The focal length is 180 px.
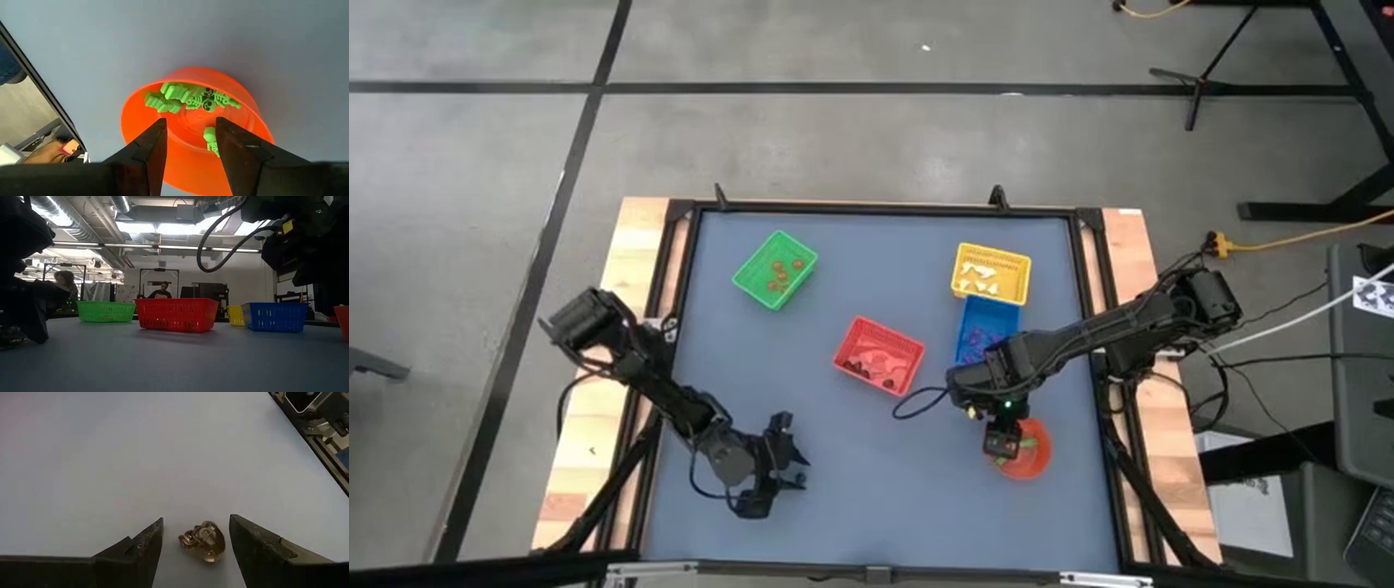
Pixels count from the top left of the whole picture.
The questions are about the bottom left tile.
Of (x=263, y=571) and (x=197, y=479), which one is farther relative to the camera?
(x=197, y=479)

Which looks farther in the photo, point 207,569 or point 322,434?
point 322,434

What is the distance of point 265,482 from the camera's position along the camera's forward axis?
0.147m

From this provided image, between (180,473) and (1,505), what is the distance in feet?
0.365

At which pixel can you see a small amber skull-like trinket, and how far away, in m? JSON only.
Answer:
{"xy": [203, 543], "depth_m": 0.098}

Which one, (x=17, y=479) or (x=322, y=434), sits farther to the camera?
(x=322, y=434)

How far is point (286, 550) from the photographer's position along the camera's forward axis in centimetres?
6.1

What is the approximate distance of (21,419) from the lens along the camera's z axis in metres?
0.137

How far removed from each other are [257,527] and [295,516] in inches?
2.90

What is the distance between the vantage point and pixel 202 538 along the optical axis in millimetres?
99

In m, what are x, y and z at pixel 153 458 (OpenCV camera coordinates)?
(-0.018, -0.026, 0.139)

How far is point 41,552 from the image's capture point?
0.091m

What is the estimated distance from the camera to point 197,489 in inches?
5.15

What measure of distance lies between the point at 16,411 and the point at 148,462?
115 mm

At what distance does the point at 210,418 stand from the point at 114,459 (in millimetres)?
109

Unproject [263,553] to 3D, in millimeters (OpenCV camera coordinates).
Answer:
(33, 24, 67)

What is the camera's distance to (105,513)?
10.8 cm

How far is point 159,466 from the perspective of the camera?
136mm
